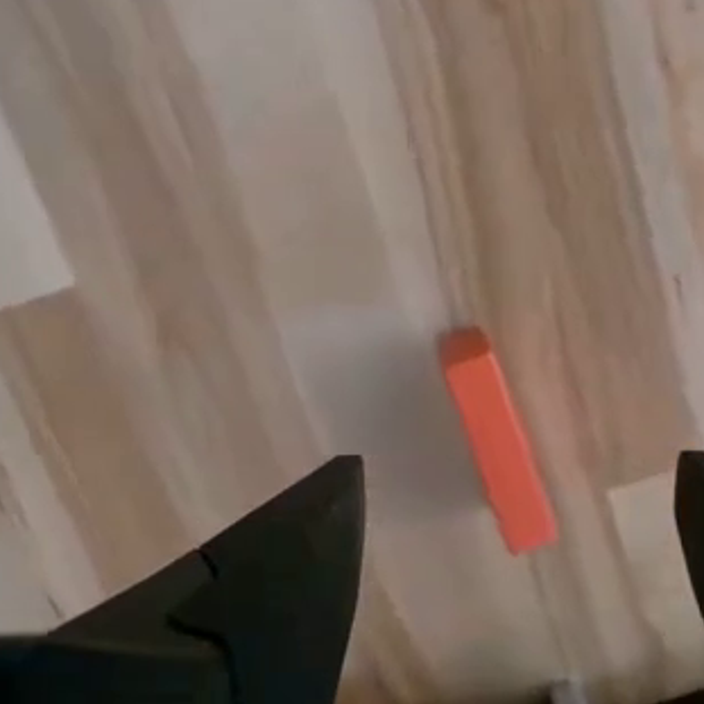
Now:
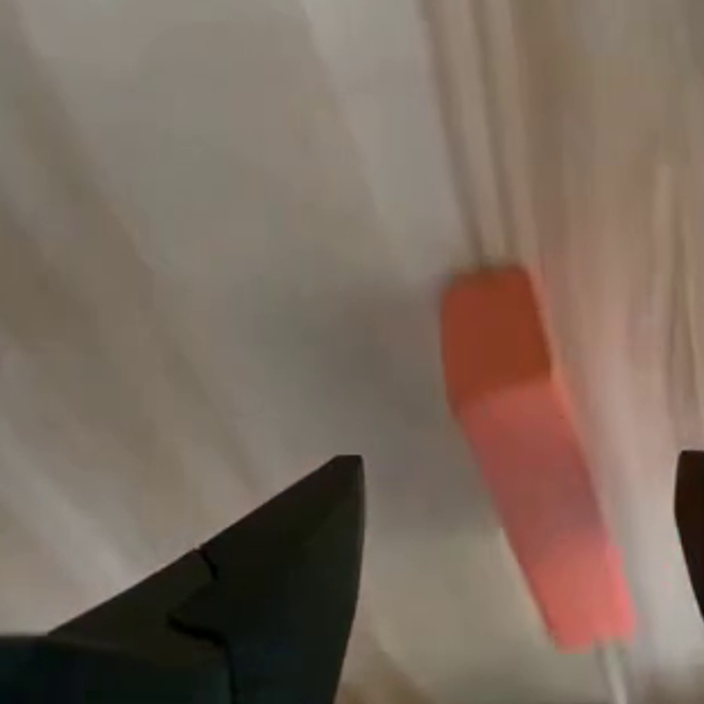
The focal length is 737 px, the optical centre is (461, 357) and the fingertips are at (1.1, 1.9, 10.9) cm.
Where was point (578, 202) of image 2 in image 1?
[505, 293]
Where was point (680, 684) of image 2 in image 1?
[618, 664]
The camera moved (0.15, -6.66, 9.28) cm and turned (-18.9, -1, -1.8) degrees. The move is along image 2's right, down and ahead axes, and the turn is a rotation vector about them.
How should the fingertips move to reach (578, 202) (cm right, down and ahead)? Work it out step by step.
In image 1: (505, 293)
Lens distortion: small
With the camera's turn undone = (505, 293) rotated by (18.9, 1, 1.8) degrees = (529, 33)
Disparity in y = 33 − 202 = -169 px
Pixels from centre = 33 − 357 = -324 px
Depth = (focal length × move down − pixels from centre × move ahead) / disparity = (737 × (-6.66) − (-324) × 9.28) / (-169) = (-4908.42 − (-3006.72)) / (-169) = -1901.7 / (-169) = 11.3 cm
Right of the camera = (x − centre x) × depth / focal length = (578 − 461) × 11.3 / 737 = 1.8 cm
Down from the camera = (y − centre y) × depth / focal length = (202 − 357) × 11.3 / 737 = -2.4 cm
Offset = (right, down, depth) − fingertips = (1.8, -2.4, 11.3) − (1.1, 1.9, 10.9) = (0.7, -4.3, 0.4) cm
Is that point where the fingertips would close? no
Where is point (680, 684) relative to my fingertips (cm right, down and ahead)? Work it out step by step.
In image 1: (618, 664)
Lens distortion: small
With the camera's turn undone = (618, 664) rotated by (18.9, 1, 1.8) degrees = (614, 410)
Disparity in y = 410 − 684 = -274 px
Pixels from centre = 410 − 357 = 53 px
Depth = (focal length × move down − pixels from centre × move ahead) / disparity = (737 × (-6.66) − 53 × 9.28) / (-274) = (-4908.42 − 491.84) / (-274) = -5400.26 / (-274) = 19.7 cm
Right of the camera = (x − centre x) × depth / focal length = (680 − 461) × 19.7 / 737 = 5.9 cm
Down from the camera = (y − centre y) × depth / focal length = (684 − 357) × 19.7 / 737 = 8.7 cm
Offset = (right, down, depth) − fingertips = (5.9, 8.7, 19.7) − (1.1, 1.9, 10.9) = (4.8, 6.8, 8.8) cm
Is that point where the fingertips would close? no
